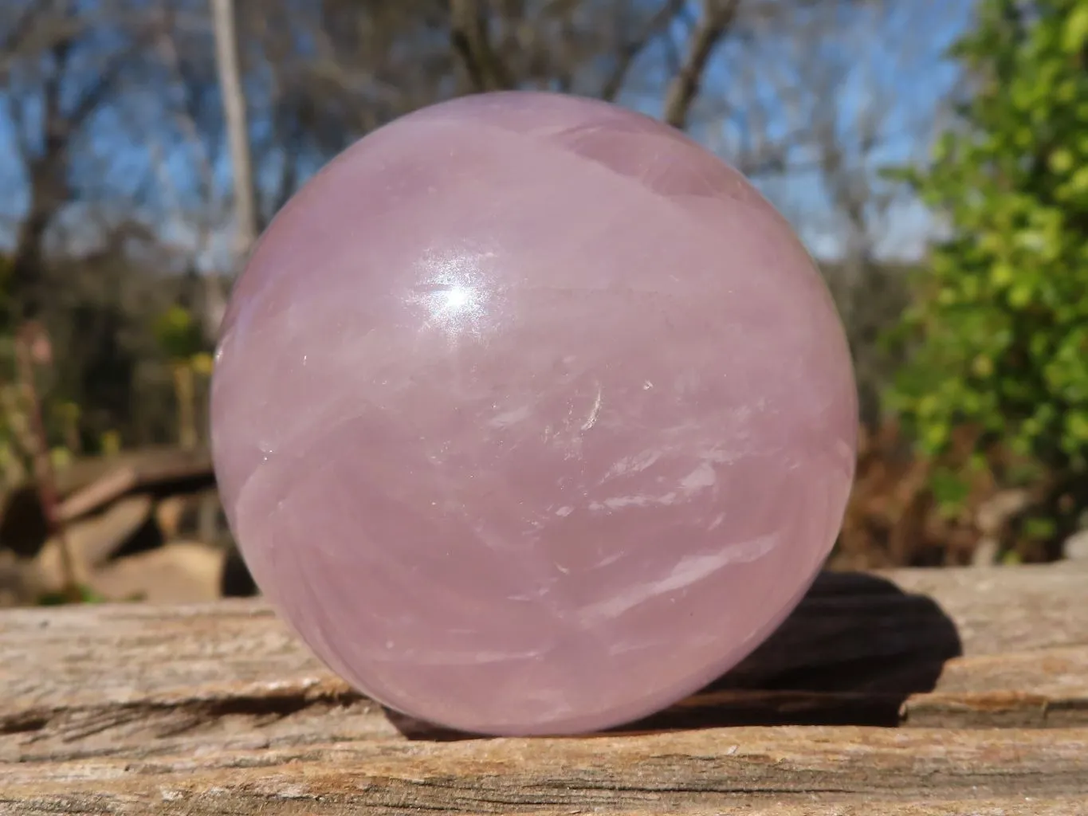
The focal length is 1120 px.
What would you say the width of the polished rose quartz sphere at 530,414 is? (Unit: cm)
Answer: 6.4 cm
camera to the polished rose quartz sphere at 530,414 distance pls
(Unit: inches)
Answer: 4.2 in
